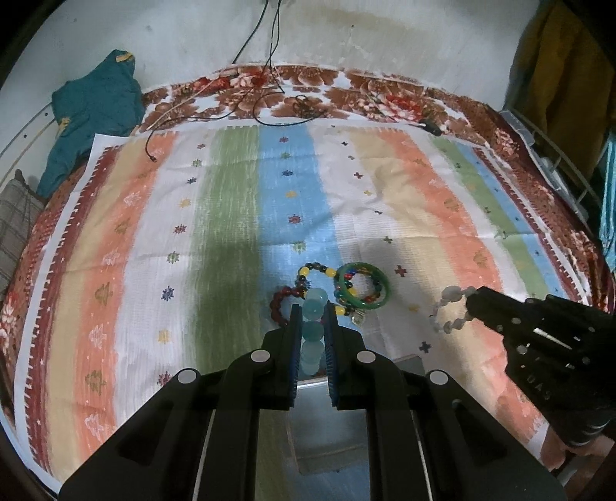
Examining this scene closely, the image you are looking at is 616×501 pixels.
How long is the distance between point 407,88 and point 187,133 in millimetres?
813

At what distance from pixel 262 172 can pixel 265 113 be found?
0.912 feet

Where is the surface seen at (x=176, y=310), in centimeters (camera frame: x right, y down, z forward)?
(-17.3, 7.2, 26.1)

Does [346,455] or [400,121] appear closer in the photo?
[346,455]

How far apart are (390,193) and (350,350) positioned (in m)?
0.393

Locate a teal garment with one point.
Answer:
[92, 111]

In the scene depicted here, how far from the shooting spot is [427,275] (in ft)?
1.080

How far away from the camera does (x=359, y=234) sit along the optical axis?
0.358 meters

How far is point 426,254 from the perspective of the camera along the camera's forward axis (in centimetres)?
35.1

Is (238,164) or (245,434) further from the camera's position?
(238,164)

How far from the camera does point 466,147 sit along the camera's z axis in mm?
629

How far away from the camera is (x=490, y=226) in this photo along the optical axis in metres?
0.420

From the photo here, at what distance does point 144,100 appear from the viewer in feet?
1.797

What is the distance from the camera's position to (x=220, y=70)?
618 mm

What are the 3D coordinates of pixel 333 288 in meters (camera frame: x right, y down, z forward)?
(0.028, 0.044, 0.309)

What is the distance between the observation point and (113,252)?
29.2 centimetres

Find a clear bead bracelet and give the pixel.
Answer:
(448,308)

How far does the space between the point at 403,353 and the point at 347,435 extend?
122mm

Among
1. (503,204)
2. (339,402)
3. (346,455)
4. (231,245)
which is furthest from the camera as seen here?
(503,204)

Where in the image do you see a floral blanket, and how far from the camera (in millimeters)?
(346,89), 664 millimeters
